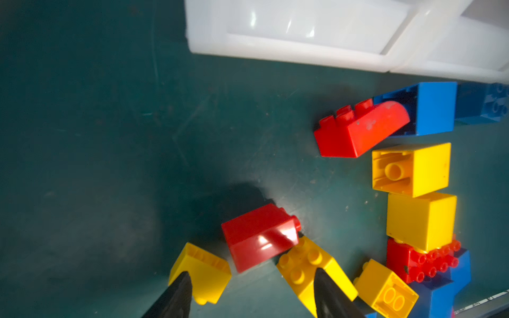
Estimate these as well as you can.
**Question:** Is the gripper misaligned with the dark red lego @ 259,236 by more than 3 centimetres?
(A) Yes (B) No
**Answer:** B

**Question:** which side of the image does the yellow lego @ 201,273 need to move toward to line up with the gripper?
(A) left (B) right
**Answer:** B

